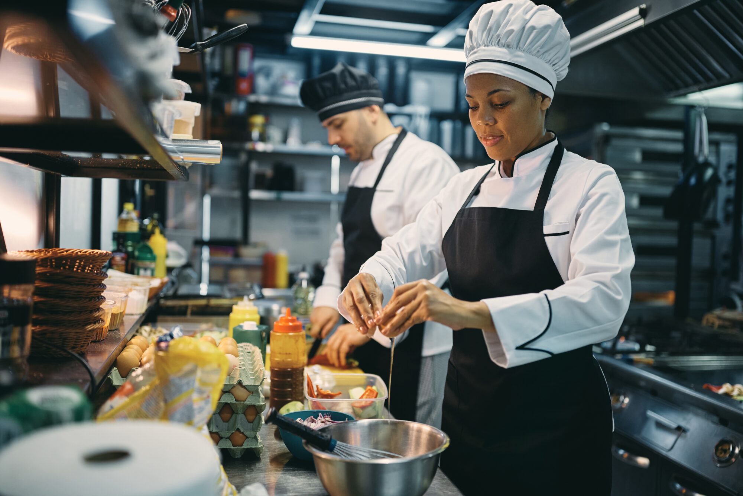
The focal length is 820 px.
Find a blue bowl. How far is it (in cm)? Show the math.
Location: (297, 440)
Opposite edges: (286, 446), (332, 410)
Span in the image = √((332 − 286)² + (446 − 410)²) = 58 px
Physical span ≈ 11.1 cm
Distance = focal length × physical span ÷ span in the image = 820 × 11.1 ÷ 58 = 156.9 cm
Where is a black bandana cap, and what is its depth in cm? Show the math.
Location: (340, 91)
Opposite edges: (299, 96), (378, 87)
Span in the image = √((378 − 299)² + (96 − 87)²) = 80 px
Physical span ≈ 24.6 cm
Distance = focal length × physical span ÷ span in the image = 820 × 24.6 ÷ 80 = 252.2 cm
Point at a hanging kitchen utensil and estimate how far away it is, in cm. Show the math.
Location: (695, 179)
Opposite edges: (686, 214), (703, 109)
Span in the image = √((703 − 686)² + (214 − 109)²) = 106 px
Physical span ≈ 36.8 cm
Distance = focal length × physical span ÷ span in the image = 820 × 36.8 ÷ 106 = 284.7 cm
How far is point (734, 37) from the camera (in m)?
2.366
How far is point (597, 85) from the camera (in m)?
2.968
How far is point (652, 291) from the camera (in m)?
3.416
